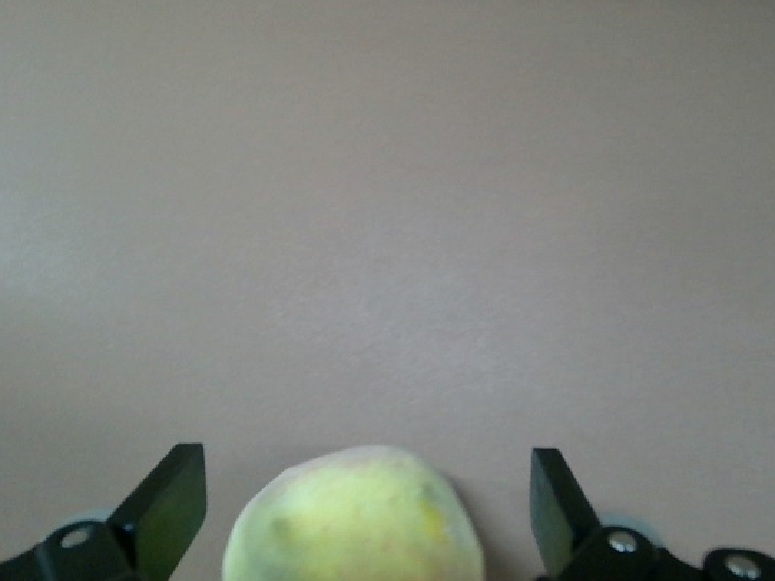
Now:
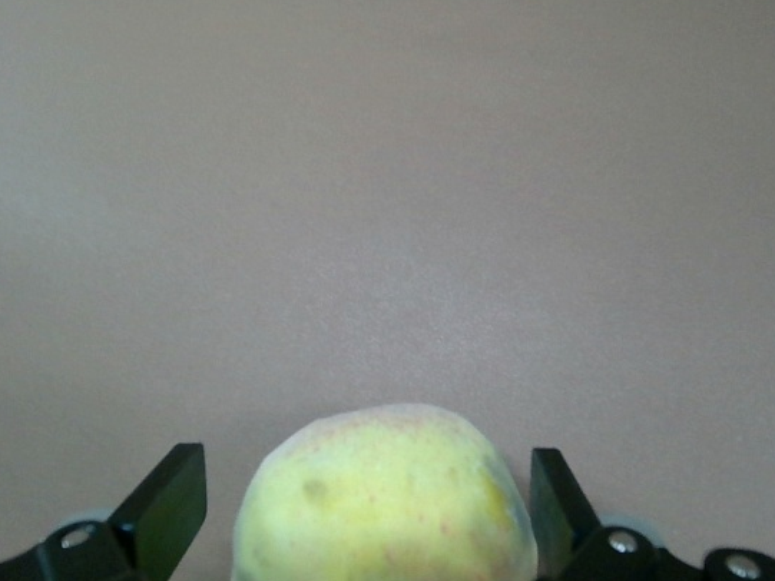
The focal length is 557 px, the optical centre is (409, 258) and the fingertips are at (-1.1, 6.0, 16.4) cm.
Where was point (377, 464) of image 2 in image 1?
[330, 499]
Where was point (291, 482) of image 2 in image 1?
[262, 522]
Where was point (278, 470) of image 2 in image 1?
[254, 511]
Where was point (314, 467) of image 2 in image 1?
[280, 507]
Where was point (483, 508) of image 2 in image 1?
[420, 528]
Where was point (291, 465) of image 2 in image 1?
[263, 507]
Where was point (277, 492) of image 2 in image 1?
[251, 531]
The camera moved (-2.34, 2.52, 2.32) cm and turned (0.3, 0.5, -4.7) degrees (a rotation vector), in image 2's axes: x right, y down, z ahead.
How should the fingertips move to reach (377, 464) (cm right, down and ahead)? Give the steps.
Match in image 1: (330, 499)
Lens distortion: small
Without the rotation = (330, 499) rotated by (-0.3, -0.5, 4.7) degrees = (305, 495)
Disparity in x = 305 - 377 = -72 px
Pixels from centre = 305 - 409 = -104 px
Depth = (focal length * move right - pixels from centre * move ahead) / disparity = (557 * (-2.34) - (-104) * 2.32) / (-72) = (-1303.38 - (-241.28)) / (-72) = -1062.1 / (-72) = 14.8 cm
Right of the camera = (x - centre x) * depth / focal length = (377 - 409) * 14.8 / 557 = -0.9 cm
Down from the camera = (y - centre y) * depth / focal length = (464 - 258) * 14.8 / 557 = 5.5 cm
Offset = (right, down, depth) - fingertips = (-0.9, 5.5, 14.8) - (-1.1, 6.0, 16.4) = (0.2, -0.5, -1.6) cm
Between the fingers? yes
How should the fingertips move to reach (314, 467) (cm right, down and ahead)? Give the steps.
Match in image 1: (280, 507)
Lens distortion: small
Without the rotation = (280, 507) rotated by (-0.3, -0.5, 4.7) degrees = (254, 499)
Disparity in x = 254 - 314 = -60 px
Pixels from centre = 254 - 409 = -155 px
Depth = (focal length * move right - pixels from centre * move ahead) / disparity = (557 * (-2.34) - (-155) * 2.32) / (-60) = (-1303.38 - (-359.6)) / (-60) = -943.78 / (-60) = 15.7 cm
Right of the camera = (x - centre x) * depth / focal length = (314 - 409) * 15.7 / 557 = -2.7 cm
Down from the camera = (y - centre y) * depth / focal length = (467 - 258) * 15.7 / 557 = 5.9 cm
Offset = (right, down, depth) - fingertips = (-2.7, 5.9, 15.7) - (-1.1, 6.0, 16.4) = (-1.6, -0.1, -0.7) cm
Between the fingers? yes
